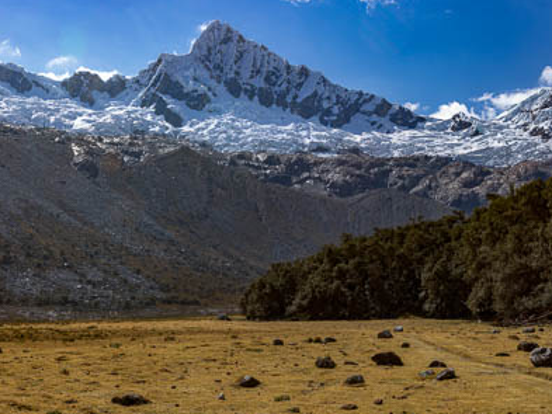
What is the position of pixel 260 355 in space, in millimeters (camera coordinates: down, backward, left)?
(6776, -36748, 933)

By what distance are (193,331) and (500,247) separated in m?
23.9

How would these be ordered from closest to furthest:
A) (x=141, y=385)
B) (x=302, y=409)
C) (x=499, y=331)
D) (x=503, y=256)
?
(x=302, y=409)
(x=141, y=385)
(x=499, y=331)
(x=503, y=256)

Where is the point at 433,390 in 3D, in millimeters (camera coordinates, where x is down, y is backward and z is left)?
(5099, -23532, -4115)

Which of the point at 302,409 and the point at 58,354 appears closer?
the point at 302,409

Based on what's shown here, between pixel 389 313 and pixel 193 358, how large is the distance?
46.8 m

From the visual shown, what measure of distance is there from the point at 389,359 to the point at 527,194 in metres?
38.2

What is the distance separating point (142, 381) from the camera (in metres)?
27.7

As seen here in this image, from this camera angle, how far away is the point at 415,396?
22602mm

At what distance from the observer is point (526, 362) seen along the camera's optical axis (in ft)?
97.6

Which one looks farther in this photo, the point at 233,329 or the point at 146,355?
the point at 233,329

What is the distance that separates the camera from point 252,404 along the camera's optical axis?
2157 cm

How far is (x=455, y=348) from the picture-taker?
37460 mm

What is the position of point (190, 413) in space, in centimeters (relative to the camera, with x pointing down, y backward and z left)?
(530, -2034, 229)

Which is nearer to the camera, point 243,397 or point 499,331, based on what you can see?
point 243,397

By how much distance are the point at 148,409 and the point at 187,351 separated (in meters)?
19.7

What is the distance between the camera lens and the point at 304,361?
109 feet

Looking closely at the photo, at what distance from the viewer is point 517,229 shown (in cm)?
6166

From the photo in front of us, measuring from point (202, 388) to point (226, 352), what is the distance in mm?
13875

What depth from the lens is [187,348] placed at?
42.8 m

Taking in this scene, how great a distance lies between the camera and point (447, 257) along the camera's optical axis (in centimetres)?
7550

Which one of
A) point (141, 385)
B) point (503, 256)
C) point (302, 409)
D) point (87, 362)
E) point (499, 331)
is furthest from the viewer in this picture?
point (503, 256)

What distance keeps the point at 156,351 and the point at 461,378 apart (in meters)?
19.5
